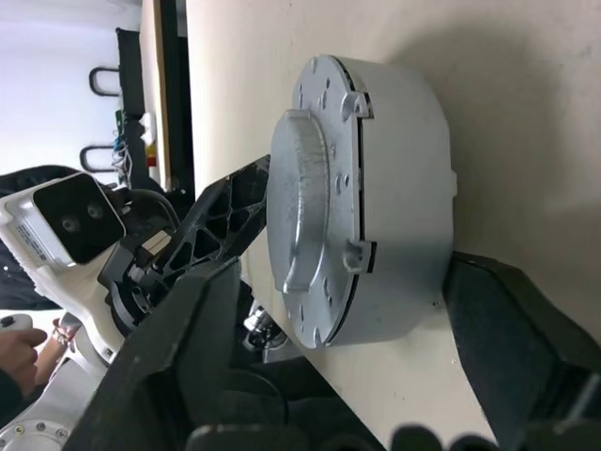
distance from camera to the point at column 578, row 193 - 8.2 centimeters.
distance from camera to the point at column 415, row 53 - 12.6 centimeters.
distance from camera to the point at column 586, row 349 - 6.0 centimeters.
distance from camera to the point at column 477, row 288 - 7.9 centimeters.
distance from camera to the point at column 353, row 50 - 15.9 centimeters.
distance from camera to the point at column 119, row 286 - 17.3 centimeters.
